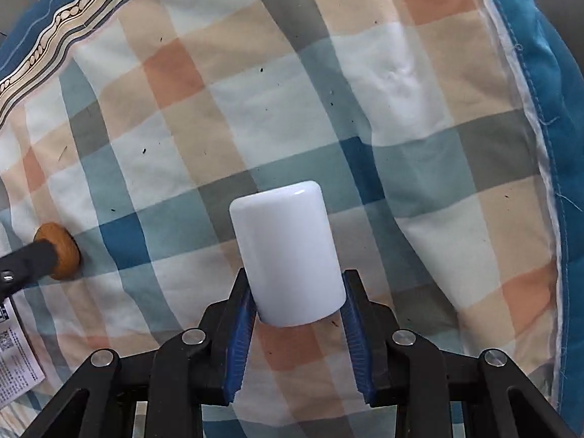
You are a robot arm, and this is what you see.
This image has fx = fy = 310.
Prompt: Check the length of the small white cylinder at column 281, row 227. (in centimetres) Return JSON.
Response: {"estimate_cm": 4.2}

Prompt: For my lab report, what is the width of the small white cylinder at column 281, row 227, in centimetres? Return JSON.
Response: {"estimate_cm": 3.0}

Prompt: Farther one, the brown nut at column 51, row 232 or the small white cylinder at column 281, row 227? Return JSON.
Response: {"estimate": "brown nut"}

